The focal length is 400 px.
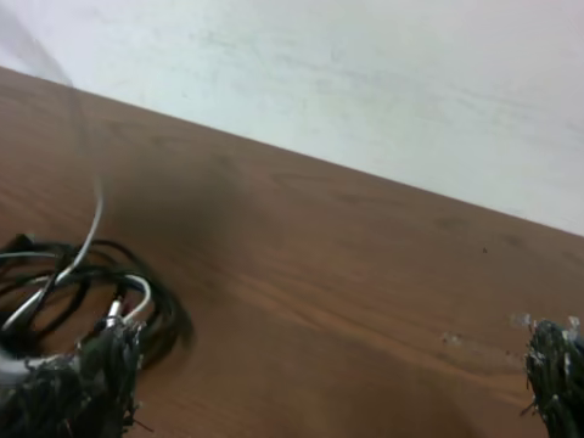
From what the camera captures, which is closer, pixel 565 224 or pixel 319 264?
pixel 319 264

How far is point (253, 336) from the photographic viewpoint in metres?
0.32

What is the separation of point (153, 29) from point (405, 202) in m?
0.47

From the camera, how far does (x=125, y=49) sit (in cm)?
67.3

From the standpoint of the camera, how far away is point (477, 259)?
44.6 cm

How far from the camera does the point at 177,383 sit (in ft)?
0.90

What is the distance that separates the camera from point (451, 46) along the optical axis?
1.572ft

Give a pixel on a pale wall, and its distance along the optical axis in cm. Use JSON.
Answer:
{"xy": [426, 84], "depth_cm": 50.9}

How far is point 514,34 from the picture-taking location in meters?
0.45

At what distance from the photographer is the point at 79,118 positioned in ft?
2.12

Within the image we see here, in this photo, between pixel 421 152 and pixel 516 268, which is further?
pixel 421 152

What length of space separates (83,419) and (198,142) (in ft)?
1.88

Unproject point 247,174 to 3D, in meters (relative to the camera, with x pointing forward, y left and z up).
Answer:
(0.557, 0.060, 0.062)

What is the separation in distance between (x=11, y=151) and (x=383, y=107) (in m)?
0.49

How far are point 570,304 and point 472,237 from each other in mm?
132

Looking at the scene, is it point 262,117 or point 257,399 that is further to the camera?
point 262,117

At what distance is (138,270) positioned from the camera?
1.196 feet

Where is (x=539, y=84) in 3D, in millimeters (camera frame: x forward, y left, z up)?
(458, -305, 166)

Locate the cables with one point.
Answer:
[48, 292]
